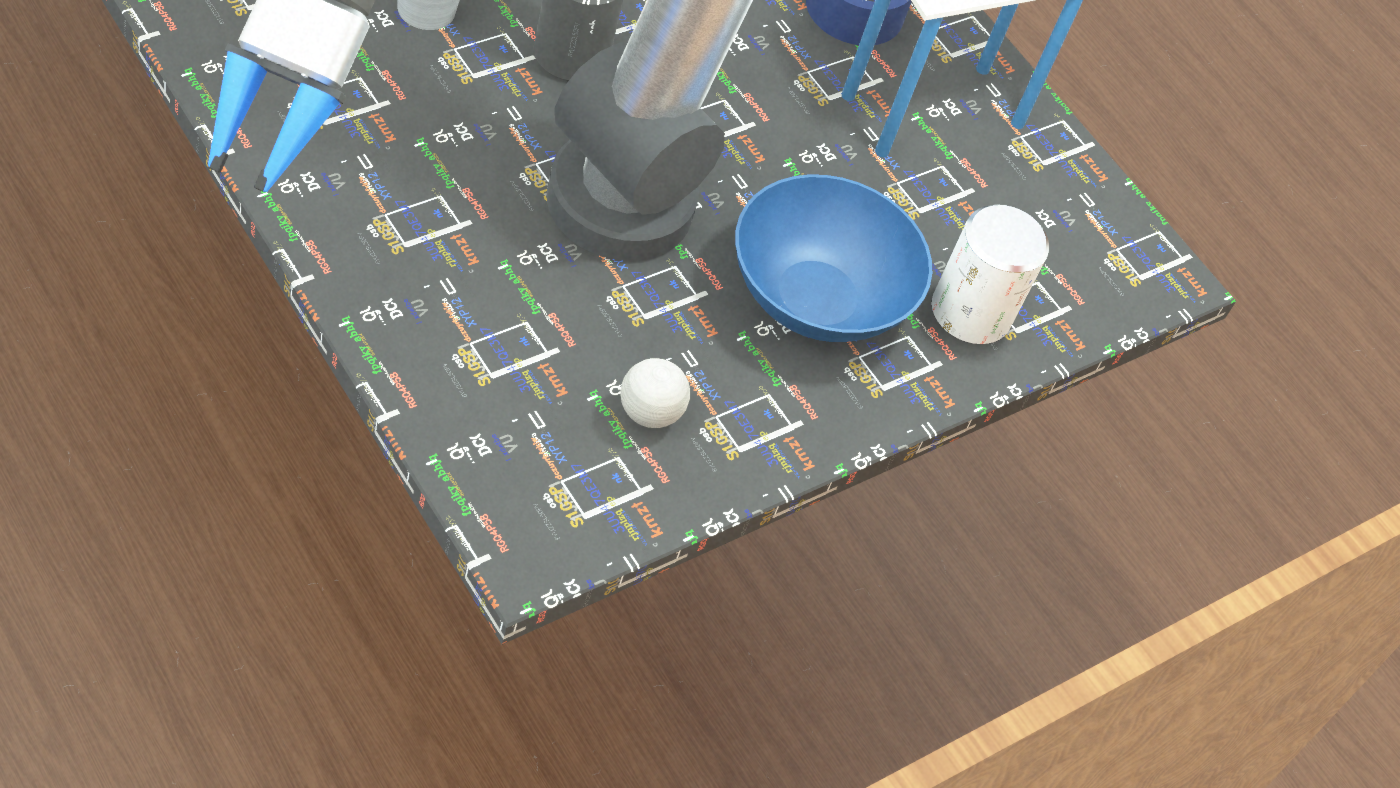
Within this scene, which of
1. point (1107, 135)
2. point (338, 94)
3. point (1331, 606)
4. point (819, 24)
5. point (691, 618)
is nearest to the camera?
point (338, 94)

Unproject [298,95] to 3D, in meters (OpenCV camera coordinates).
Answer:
(-0.276, -0.205, 1.479)

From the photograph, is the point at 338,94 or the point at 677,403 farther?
the point at 677,403

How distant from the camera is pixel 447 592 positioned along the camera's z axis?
7.748ft

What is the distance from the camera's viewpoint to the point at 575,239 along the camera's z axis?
6.097 ft

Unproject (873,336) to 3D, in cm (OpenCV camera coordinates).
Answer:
(14.7, -4.9, 182.4)

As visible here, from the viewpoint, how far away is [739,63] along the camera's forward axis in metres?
2.036

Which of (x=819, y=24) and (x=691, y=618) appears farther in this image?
(x=691, y=618)

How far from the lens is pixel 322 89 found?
1.484m

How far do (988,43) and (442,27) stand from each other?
52.0 cm

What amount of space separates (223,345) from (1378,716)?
1.411 m

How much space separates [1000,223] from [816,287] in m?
0.172

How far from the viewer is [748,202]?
1852mm

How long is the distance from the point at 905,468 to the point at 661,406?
2.965 ft

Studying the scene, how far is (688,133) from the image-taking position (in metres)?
1.765

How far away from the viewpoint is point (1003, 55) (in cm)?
211.5

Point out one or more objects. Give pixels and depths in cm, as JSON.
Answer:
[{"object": "ball", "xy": [655, 393], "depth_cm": 172.6}, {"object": "can", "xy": [989, 274], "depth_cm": 181.2}]

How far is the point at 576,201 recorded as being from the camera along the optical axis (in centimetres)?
184.9
